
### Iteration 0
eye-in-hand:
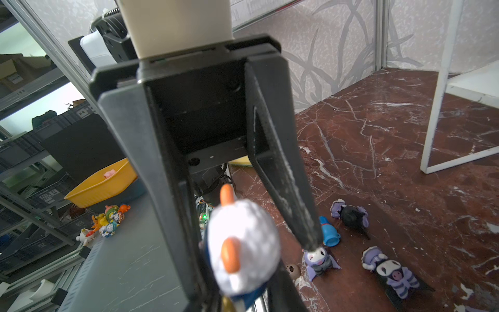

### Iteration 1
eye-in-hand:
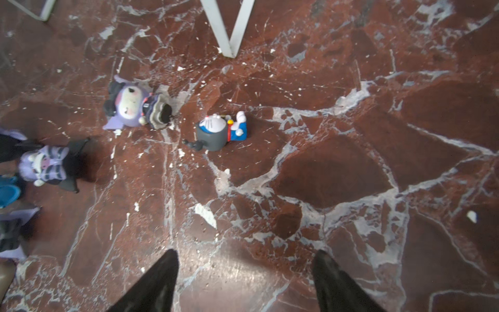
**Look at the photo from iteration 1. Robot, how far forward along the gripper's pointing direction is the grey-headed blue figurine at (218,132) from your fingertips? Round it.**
3 inches

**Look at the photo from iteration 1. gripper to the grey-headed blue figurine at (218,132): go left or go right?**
left


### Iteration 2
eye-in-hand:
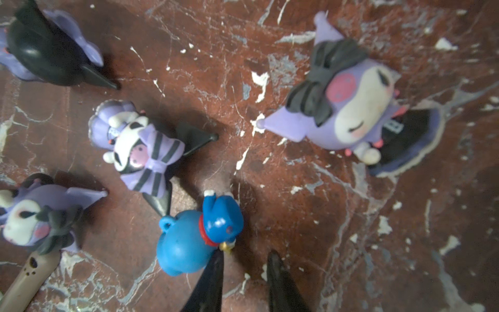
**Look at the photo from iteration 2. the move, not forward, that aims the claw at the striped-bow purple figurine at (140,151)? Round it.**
left: 2 inches, then up: 2 inches

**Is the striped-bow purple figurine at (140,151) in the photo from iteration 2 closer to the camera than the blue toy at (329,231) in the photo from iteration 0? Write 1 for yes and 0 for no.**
1

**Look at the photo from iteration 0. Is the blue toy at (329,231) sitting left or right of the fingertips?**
right

